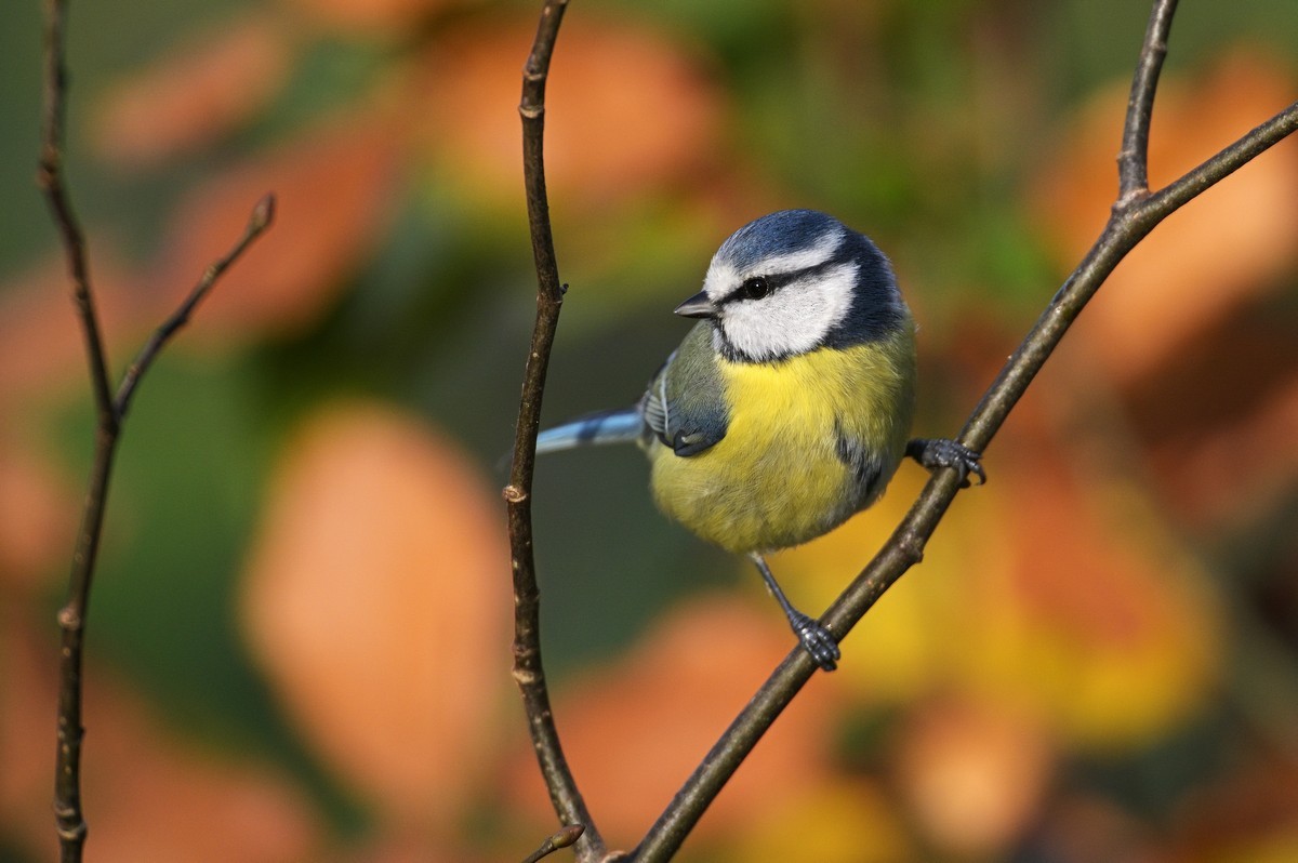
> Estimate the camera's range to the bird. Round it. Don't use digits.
Forty-one centimetres
